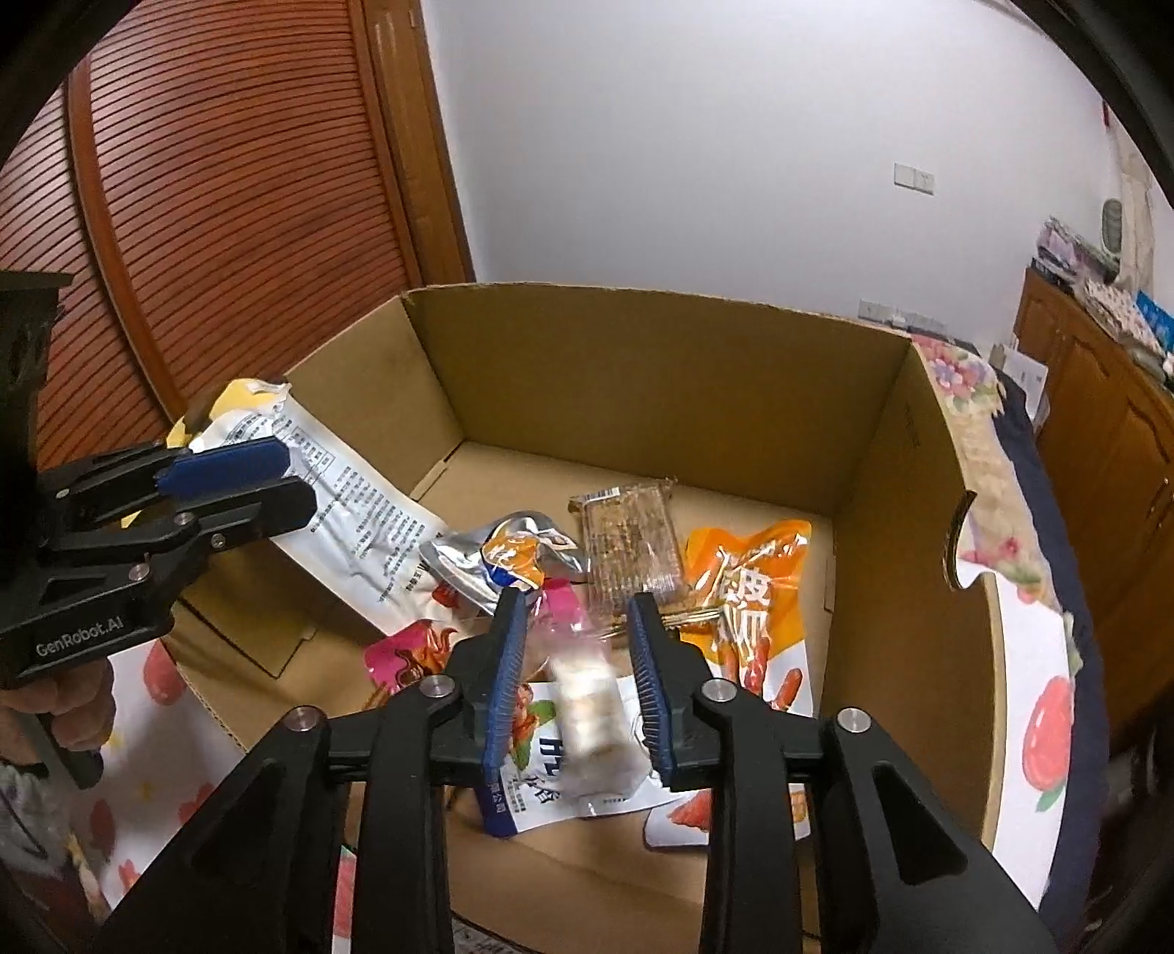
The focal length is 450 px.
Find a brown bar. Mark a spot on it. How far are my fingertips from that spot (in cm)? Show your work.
Where the fingertips would meet: pixel (577, 612), depth: about 12.9 cm
Brown bar: pixel (632, 544), depth: about 22.5 cm
Forward = object depth - fingertip depth = 22.5 - 12.9 = 9.6 cm
Right of the fingertips: about 2.8 cm
Down from the fingertips: about -0.8 cm
Total distance = sqrt(forward^2 + right^2 + down^2) = sqrt(9.6^2 + 2.8^2 + (-0.8)^2) = 10.0 cm
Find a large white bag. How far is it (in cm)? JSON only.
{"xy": [360, 514], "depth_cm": 20.5}
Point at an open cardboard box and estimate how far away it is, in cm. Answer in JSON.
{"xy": [661, 368], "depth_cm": 23.5}
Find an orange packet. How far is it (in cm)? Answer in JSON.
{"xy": [749, 588], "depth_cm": 20.4}
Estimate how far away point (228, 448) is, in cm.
14.6
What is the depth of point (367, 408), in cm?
26.2
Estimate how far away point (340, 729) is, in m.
0.066
